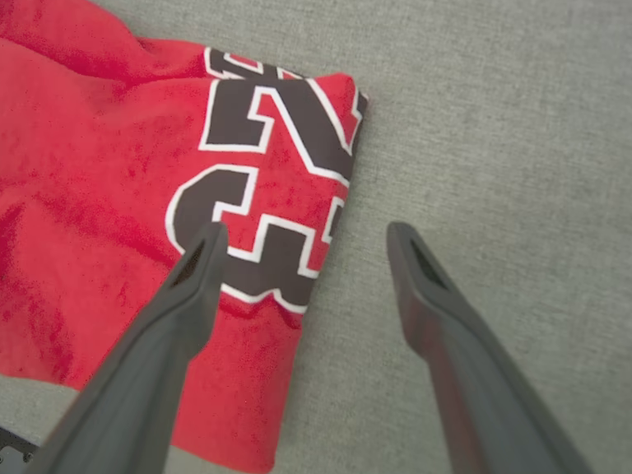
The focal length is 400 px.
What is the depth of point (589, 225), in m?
0.15
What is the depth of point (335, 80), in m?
0.15
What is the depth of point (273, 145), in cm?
14.7
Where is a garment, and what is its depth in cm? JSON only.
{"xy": [93, 137], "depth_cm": 16.7}
